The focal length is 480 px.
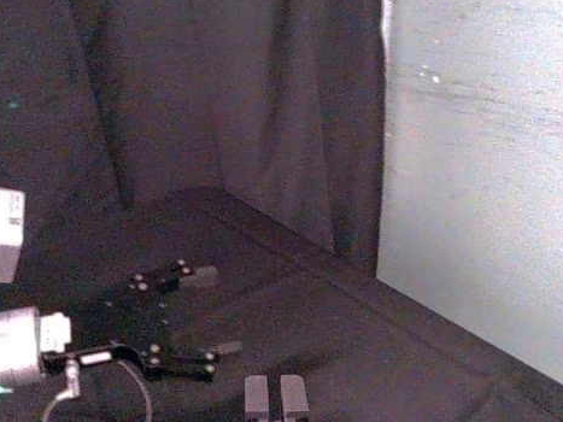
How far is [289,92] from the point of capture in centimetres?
84.9

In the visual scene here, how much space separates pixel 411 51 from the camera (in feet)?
2.656

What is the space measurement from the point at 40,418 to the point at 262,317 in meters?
0.253

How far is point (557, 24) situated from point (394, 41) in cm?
25.5

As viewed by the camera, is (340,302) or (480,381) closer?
(480,381)

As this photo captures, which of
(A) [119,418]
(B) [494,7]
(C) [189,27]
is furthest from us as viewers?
(C) [189,27]

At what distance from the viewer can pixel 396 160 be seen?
2.991 feet

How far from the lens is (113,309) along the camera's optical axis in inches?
14.94

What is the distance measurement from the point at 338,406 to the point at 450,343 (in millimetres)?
147

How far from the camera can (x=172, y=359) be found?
1.171ft

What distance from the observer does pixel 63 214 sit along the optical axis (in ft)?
2.483

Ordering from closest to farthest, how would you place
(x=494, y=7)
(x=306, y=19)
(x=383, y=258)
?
(x=494, y=7) < (x=306, y=19) < (x=383, y=258)

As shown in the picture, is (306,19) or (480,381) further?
(306,19)

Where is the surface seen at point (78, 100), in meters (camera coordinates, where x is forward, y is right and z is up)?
(0.698, -0.308, 0.168)

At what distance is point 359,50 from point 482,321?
526mm

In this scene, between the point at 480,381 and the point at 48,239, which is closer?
the point at 480,381

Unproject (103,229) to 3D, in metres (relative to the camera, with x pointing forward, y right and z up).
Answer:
(0.762, -0.294, -0.031)

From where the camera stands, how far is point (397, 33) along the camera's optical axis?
82.0 cm

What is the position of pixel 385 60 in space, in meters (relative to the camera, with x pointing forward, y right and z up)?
(0.839, 0.179, 0.261)

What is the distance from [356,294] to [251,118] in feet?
1.329

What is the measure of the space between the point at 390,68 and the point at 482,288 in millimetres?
419

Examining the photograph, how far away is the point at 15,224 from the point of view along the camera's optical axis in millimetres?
250

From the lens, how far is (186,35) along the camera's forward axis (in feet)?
2.445
